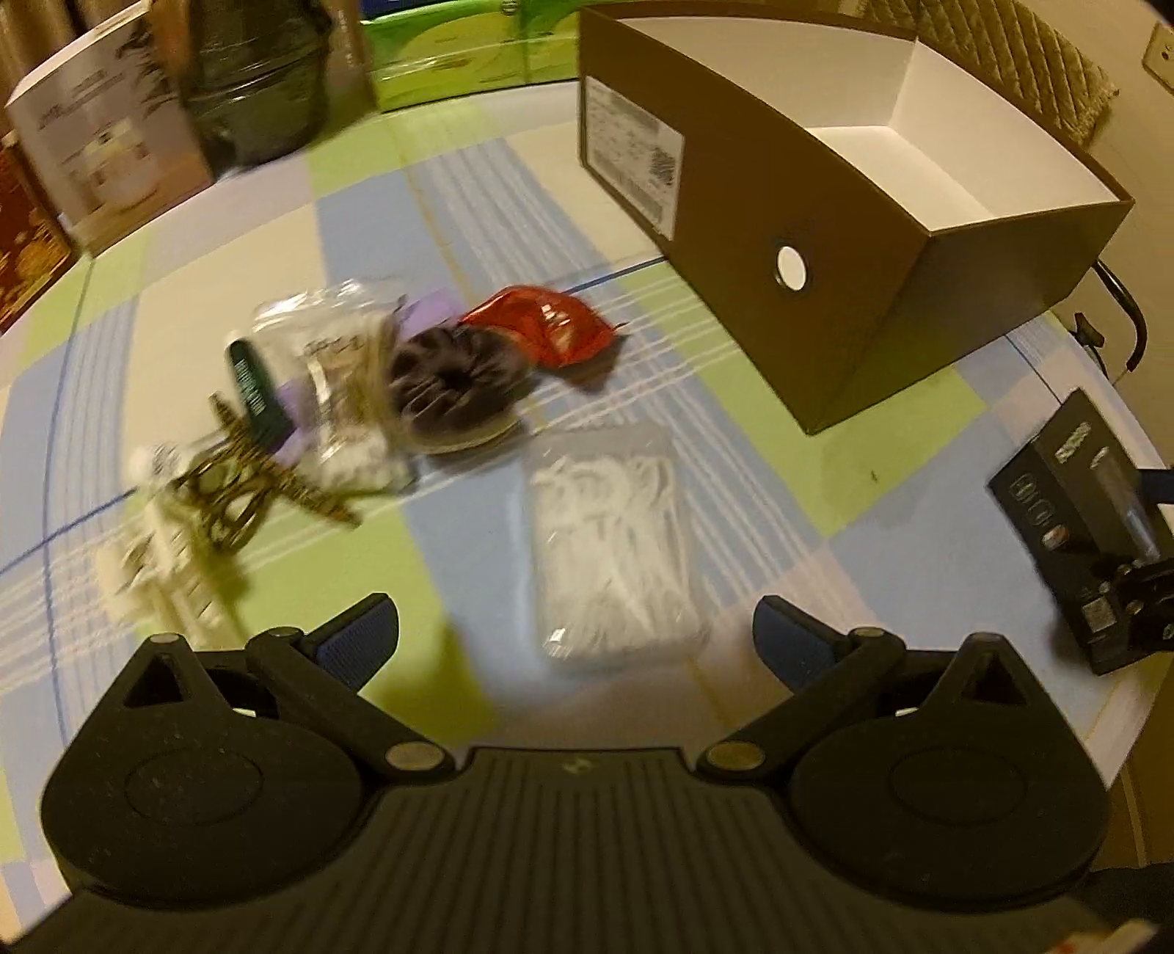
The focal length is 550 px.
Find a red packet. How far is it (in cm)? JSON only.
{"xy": [543, 335], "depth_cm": 22.1}
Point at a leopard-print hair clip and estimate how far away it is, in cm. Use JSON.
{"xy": [243, 483], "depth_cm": 20.5}
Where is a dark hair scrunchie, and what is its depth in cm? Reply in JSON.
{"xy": [451, 382], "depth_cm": 20.6}
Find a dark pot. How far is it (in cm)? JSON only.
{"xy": [257, 80], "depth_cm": 26.2}
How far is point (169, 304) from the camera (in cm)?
26.4
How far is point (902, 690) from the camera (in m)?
0.078
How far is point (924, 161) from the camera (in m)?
0.356
